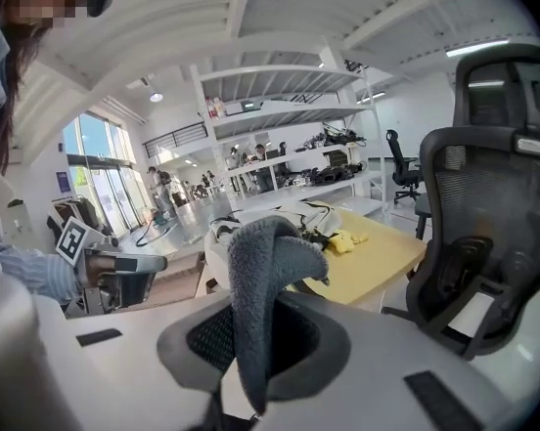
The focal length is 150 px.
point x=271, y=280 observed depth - 7.9 centimetres
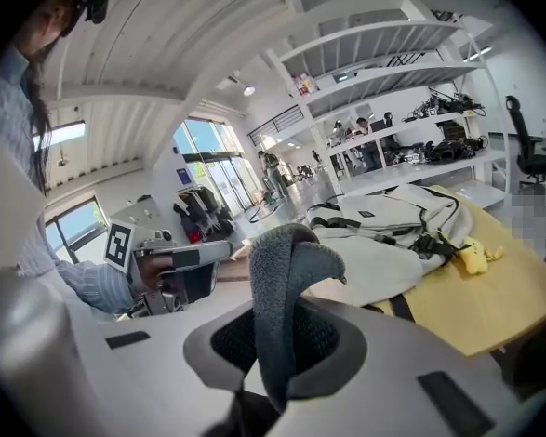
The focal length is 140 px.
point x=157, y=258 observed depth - 14.9 centimetres
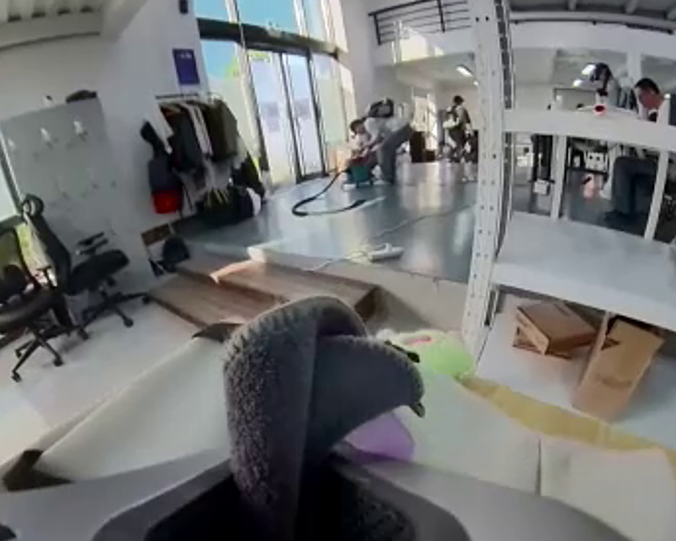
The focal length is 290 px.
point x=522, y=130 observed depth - 58.5 centimetres
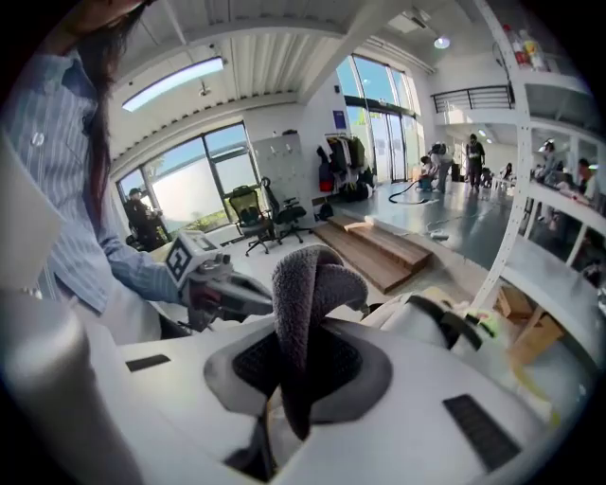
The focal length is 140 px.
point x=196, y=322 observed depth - 19.2 centimetres
